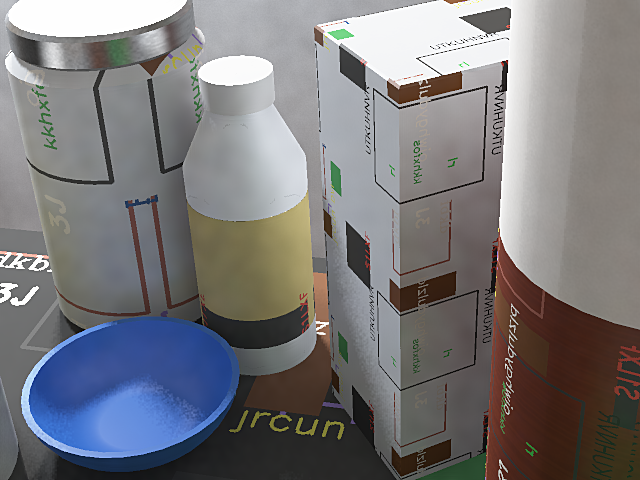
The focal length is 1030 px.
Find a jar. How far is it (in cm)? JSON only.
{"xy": [111, 149], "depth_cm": 43.0}
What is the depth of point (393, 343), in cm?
37.0
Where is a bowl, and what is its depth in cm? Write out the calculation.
Position in the image: (131, 392)
Edges: (26, 420), (238, 368)
Apparent size = sqrt((238 - 26)**2 + (420 - 368)**2) = 218 px
Physical size ~ 8.6 cm
Distance = focal length * physical size / apparent size = 1030 * 8.6 / 218 = 40.6 cm
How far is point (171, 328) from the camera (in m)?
0.46
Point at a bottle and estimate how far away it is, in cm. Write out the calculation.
Position in the image: (250, 219)
Edges: (237, 56), (258, 374)
Apparent size = sqrt((258 - 237)**2 + (374 - 56)**2) = 319 px
Physical size ~ 14.1 cm
Distance = focal length * physical size / apparent size = 1030 * 14.1 / 319 = 45.5 cm
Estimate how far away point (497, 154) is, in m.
0.34
